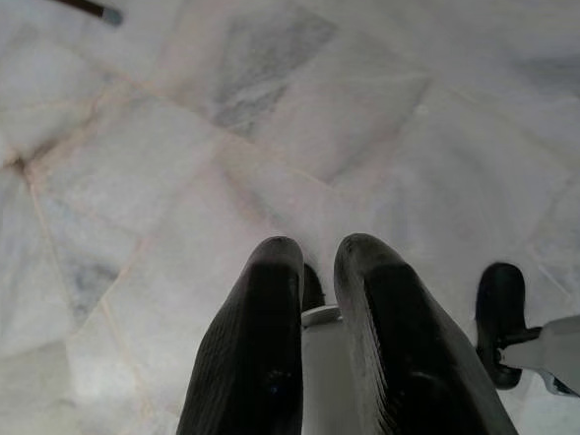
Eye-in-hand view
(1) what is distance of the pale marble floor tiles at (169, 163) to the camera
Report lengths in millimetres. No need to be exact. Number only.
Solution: 692
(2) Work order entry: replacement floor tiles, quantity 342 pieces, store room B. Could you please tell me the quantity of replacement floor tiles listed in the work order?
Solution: The work order lists 342 pieces.
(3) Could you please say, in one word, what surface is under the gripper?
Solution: Floor
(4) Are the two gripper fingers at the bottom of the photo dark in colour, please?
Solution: Yes, they are.
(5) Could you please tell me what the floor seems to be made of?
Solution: Marble or similar stone
